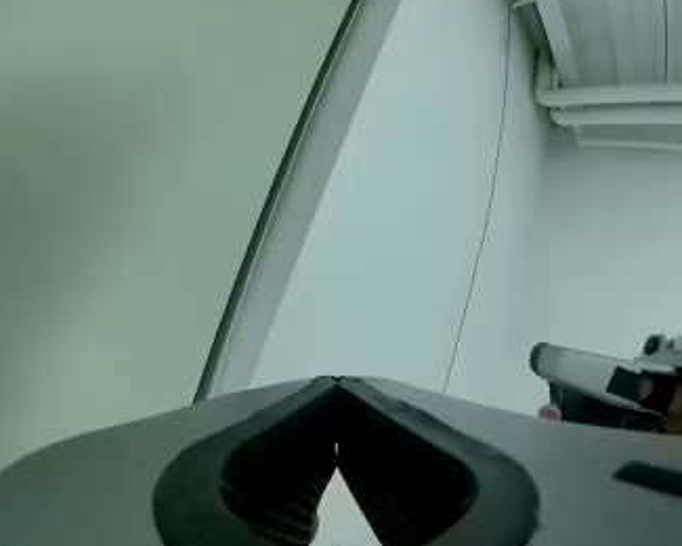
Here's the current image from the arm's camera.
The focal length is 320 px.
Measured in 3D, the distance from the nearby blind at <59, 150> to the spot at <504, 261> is 149.4 centimeters.
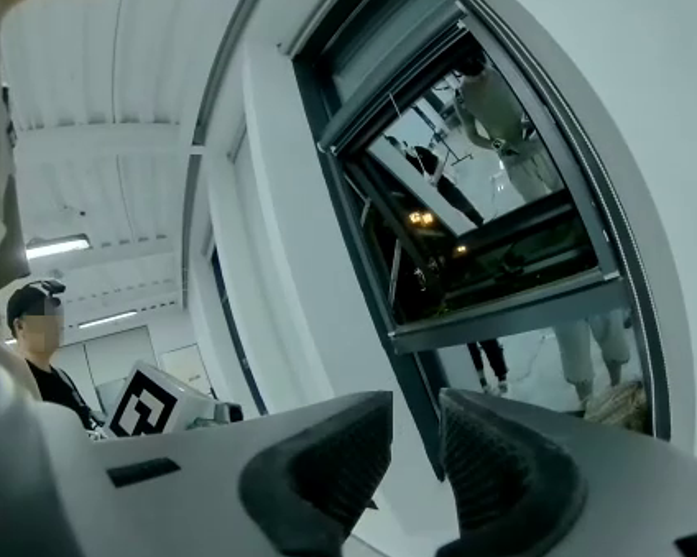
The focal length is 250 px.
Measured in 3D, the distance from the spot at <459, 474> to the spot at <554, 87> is 61.9 centimeters.
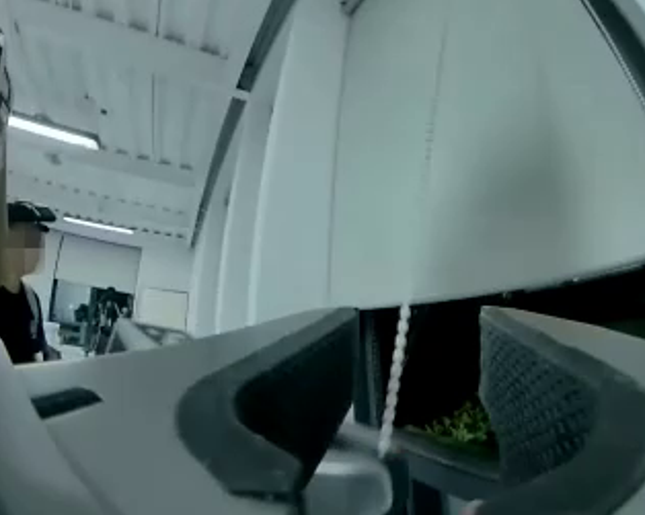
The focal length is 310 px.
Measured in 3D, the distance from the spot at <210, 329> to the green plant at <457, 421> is 270.0 centimeters.
